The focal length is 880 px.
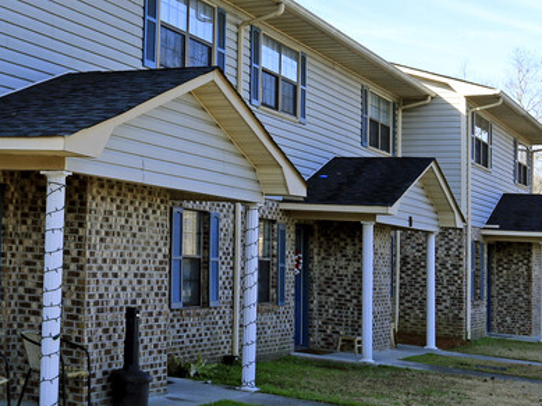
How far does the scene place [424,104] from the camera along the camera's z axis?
21.8 m

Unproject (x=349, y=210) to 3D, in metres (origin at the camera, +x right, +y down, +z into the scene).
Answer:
(1.34, 0.13, 15.23)

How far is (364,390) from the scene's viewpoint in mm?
12292

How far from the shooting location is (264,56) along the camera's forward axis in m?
15.2

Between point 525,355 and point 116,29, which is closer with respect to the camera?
point 116,29

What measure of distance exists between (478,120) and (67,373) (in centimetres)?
1694

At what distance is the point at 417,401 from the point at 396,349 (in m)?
6.65

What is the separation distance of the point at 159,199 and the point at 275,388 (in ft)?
9.80

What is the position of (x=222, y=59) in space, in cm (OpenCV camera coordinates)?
(-76, -225, 1374)

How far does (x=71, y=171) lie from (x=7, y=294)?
2.13 metres

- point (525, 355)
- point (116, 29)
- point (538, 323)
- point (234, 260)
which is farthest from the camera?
point (538, 323)

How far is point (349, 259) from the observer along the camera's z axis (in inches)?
679

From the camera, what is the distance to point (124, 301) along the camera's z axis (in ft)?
32.5

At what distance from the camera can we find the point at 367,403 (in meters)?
11.1

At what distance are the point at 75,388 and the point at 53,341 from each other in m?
1.38

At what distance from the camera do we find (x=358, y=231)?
17208 millimetres

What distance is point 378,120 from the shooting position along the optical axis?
2038cm

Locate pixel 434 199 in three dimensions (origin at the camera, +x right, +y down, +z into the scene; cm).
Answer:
(329, -7, 1797)

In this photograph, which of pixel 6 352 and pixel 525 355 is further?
pixel 525 355

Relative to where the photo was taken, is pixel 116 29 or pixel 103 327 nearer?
pixel 103 327

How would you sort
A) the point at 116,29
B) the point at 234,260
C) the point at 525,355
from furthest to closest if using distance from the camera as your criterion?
the point at 525,355, the point at 234,260, the point at 116,29

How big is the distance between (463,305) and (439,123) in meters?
4.48

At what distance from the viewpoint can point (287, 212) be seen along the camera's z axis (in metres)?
16.0
